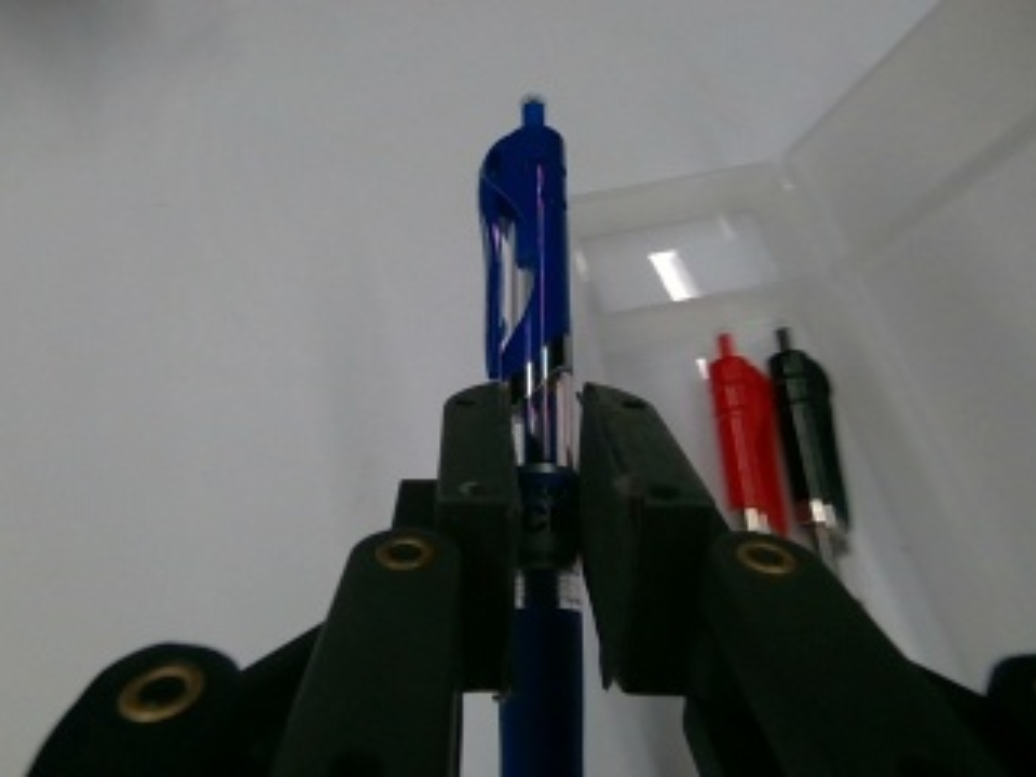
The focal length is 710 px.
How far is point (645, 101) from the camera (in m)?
0.253
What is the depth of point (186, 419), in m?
0.206
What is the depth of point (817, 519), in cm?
17.7
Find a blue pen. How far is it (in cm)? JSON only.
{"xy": [522, 186], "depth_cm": 11.7}
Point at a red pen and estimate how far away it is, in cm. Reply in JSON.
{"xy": [743, 393], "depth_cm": 19.1}
